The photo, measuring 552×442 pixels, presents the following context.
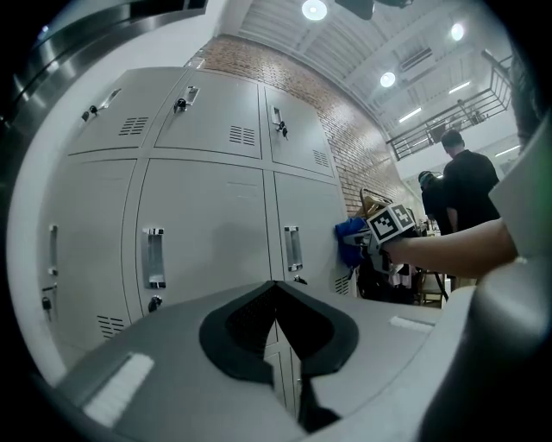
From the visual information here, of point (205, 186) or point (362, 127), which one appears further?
point (362, 127)

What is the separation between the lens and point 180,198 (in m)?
0.216

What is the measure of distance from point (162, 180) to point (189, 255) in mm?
158

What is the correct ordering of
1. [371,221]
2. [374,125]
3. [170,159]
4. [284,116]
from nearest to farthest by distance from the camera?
1. [170,159]
2. [371,221]
3. [284,116]
4. [374,125]

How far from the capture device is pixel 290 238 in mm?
309

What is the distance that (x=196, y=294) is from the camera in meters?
0.194

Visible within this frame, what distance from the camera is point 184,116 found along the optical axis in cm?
24.2

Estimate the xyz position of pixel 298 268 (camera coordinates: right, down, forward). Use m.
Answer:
(0.054, 0.116, 0.302)

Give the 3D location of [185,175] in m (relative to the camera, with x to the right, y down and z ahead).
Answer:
(-0.185, -0.091, 0.227)

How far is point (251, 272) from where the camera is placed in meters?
0.250

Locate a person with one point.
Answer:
(461, 186)

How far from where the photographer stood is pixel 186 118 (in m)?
0.245

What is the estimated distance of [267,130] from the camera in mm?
356

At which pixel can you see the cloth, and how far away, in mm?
(350, 255), 363 mm

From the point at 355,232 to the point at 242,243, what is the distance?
1.064 feet

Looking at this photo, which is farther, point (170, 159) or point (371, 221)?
point (371, 221)

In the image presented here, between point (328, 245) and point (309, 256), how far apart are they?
0.080 meters

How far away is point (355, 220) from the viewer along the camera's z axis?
36.0cm

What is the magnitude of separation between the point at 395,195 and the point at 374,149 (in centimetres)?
144.2
